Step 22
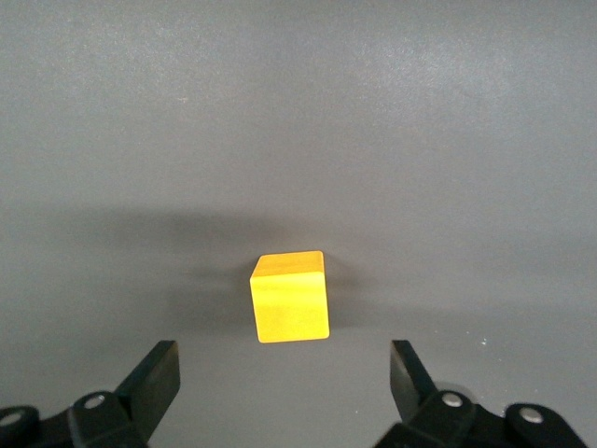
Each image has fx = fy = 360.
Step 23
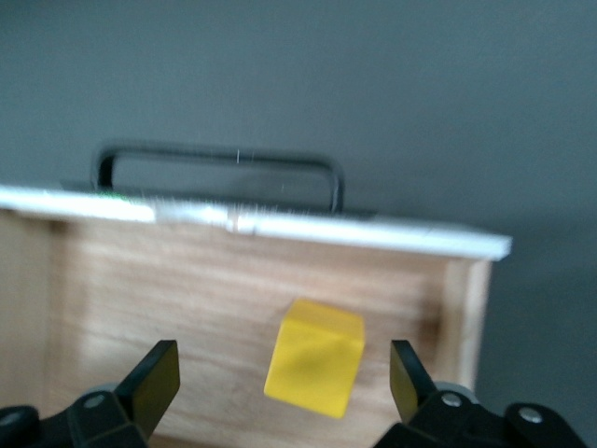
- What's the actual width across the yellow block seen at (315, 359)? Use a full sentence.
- A grasp on the yellow block seen at (315, 359) requires a jaw opening of about 48 millimetres.
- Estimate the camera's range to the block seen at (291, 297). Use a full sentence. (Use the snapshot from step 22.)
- The camera sees the block seen at (291, 297) at a depth of 241 millimetres.
